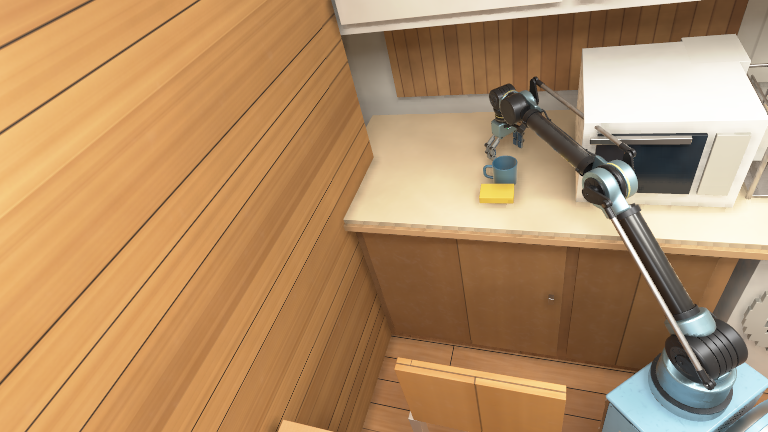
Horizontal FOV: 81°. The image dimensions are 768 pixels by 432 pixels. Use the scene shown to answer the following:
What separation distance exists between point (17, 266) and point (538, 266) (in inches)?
58.74

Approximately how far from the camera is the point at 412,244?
1.768 metres

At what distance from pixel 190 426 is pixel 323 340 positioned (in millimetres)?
644

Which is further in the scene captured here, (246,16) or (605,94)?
(605,94)

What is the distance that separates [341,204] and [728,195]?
1.263 meters

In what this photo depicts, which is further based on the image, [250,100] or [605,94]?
[605,94]

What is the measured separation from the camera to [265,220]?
4.123ft

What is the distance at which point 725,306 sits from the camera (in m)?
1.668

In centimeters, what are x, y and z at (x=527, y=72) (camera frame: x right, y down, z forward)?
(64.9, -64.9, 202.6)

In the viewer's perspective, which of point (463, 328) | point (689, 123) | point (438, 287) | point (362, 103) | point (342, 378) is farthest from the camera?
point (362, 103)

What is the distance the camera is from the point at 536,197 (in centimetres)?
160.4

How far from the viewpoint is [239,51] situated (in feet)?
3.666

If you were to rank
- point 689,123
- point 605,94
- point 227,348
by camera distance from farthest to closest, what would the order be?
1. point 605,94
2. point 689,123
3. point 227,348

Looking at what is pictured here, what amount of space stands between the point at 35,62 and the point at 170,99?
259 millimetres

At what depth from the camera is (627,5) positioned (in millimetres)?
1310

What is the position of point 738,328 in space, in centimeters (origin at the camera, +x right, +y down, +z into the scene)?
(130.8, 41.5, 165.2)

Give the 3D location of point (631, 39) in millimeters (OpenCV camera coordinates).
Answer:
(1001, -714, 1810)

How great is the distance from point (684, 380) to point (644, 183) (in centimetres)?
58.2

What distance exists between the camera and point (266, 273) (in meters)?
1.274

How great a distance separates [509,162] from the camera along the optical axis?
1.679 metres

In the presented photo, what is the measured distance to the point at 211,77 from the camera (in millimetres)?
1031

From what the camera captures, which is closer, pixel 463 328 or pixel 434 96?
pixel 463 328

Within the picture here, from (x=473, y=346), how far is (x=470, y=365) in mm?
101
